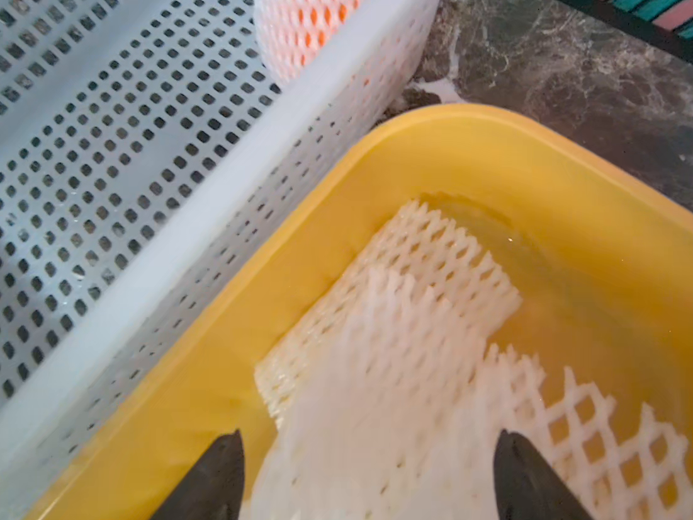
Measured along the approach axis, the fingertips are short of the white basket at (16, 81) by 8.0 in.
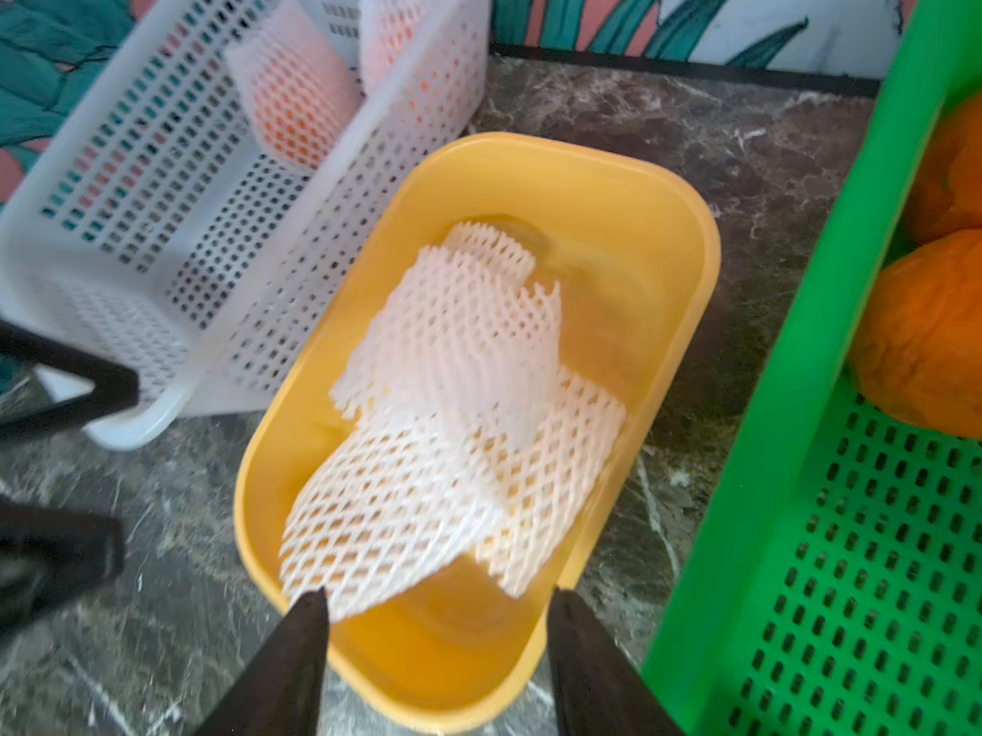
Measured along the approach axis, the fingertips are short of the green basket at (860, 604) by 2.0 in.
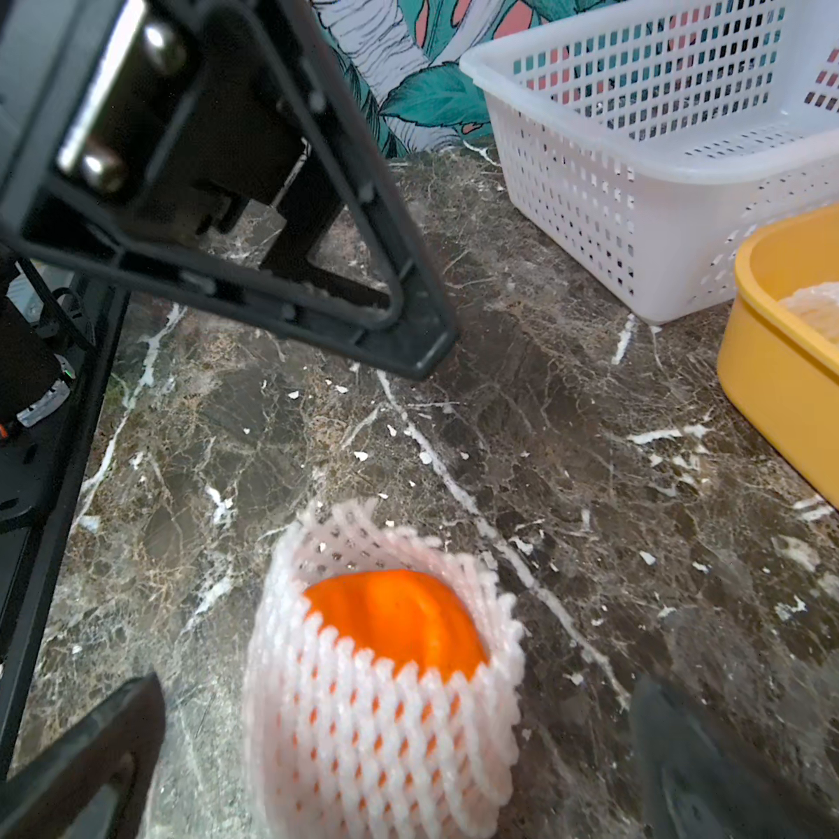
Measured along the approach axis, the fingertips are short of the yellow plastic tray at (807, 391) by 4.5 in.
